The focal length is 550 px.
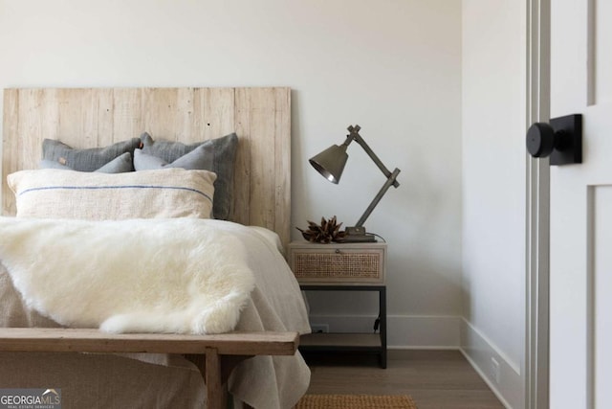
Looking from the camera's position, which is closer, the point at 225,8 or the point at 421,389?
the point at 421,389

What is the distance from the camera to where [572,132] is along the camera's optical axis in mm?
702

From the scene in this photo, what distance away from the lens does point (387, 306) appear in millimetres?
3086

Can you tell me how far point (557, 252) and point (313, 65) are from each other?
2.49m

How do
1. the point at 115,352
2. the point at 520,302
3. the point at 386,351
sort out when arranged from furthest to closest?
the point at 386,351 > the point at 520,302 > the point at 115,352

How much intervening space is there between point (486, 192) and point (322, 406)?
122 cm

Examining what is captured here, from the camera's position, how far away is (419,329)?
306 cm

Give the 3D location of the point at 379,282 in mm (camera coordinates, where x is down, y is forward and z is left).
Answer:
(375, 2678, -354)

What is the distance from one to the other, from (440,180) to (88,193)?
181 cm

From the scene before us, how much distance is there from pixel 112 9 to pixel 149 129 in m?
0.73

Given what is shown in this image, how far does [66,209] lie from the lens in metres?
2.38

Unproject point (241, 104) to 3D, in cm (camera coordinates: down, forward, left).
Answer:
(-55, 308, 36)

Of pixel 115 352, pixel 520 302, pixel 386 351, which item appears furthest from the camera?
pixel 386 351

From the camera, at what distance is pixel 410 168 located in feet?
10.0

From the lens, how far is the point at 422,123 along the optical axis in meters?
3.06

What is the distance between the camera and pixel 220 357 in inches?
50.6

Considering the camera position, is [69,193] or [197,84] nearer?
[69,193]

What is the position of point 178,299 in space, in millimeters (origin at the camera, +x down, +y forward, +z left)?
(240, 1404, 324)

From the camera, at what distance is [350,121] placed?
3.08m

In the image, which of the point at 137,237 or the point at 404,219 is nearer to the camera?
the point at 137,237

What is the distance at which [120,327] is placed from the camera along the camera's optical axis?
1316 mm

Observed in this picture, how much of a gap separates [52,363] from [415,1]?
2.58 metres

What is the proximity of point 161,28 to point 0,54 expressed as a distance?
0.95 m
